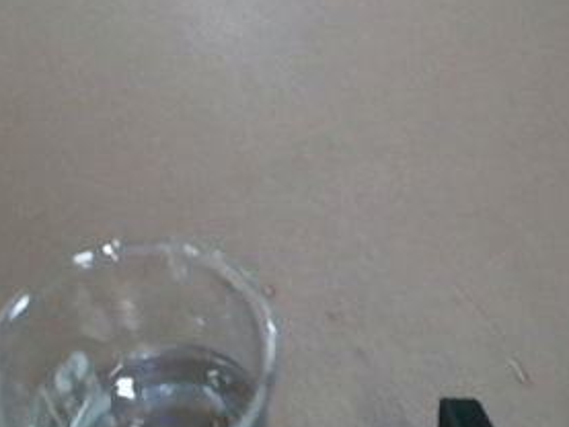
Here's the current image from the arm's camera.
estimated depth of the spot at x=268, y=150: 24.2 centimetres
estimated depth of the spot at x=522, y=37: 27.4 centimetres
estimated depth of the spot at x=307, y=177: 23.2 centimetres
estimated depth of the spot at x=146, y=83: 26.9 centimetres
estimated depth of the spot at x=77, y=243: 22.0 centimetres
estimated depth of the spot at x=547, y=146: 23.6 centimetres
